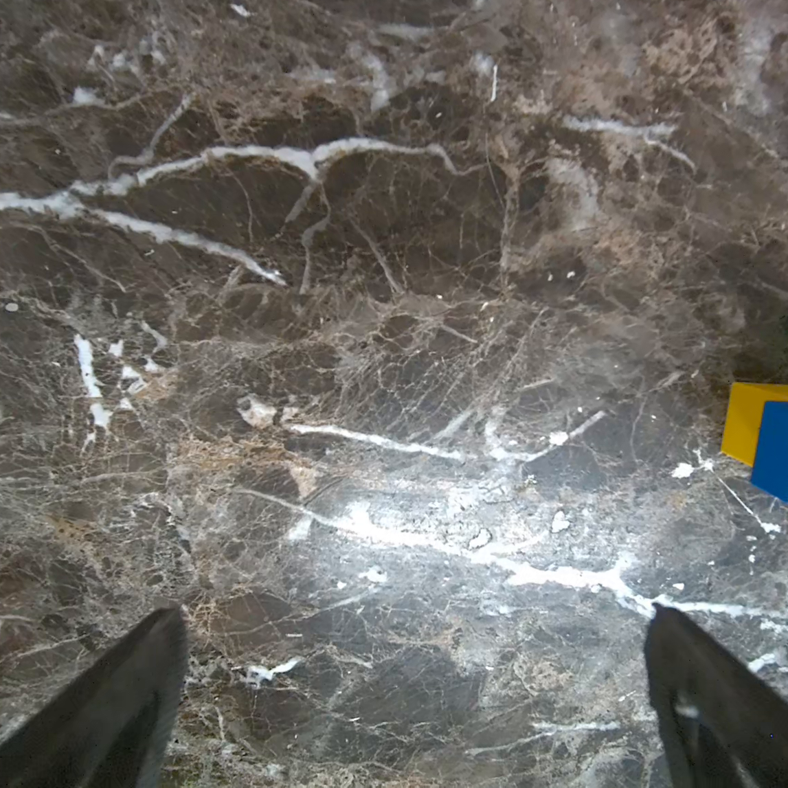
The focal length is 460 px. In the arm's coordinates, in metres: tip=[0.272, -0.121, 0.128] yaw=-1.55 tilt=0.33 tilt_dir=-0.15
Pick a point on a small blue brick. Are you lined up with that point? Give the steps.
Small blue brick: pixel (784, 414)
Where the gripper would land: (399, 455)
Gap right in the image: about 0.139 m
Gap up in the image: about 0.026 m
Image right, in the arm's axes = (cos(yaw), sin(yaw)) = (cos(-1.55), sin(-1.55)) = (0.021, -1.000)
Image up, in the arm's axes = (-sin(yaw), cos(yaw)) = (1.000, 0.021)
Move = gap right * image right + gap up * image up = 0.139 * (0.021, -1.000) + 0.026 * (1.000, 0.021) = (0.029, -0.138) m
Goal = tip + move = (0.272, -0.121) + (0.029, -0.138) = (0.301, -0.259) m
Length of the move = sqrt(0.029^2 + (-0.138)^2) = 0.141 m
Lined up (within 0.02 m)? 0.141 >= 0.02, so no
